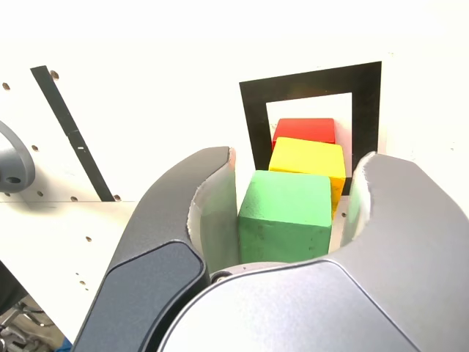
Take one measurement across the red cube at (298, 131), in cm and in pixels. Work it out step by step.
Actual size ≈ 4.2 cm
Opposite edges: (274, 134), (334, 128)
Apparent size = sqrt((334 - 274)^2 + (134 - 128)^2) = 60 px
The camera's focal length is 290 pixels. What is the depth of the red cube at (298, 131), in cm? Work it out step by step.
Distance = focal length * actual size / apparent size = 290 * 4.2 / 60 = 20.3 cm
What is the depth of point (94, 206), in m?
0.34
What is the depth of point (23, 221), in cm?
39.8
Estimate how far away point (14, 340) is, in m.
2.13
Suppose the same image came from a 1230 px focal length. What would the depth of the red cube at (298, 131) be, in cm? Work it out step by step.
Distance = focal length * actual size / apparent size = 1230 * 4.2 / 60 = 86.1 cm
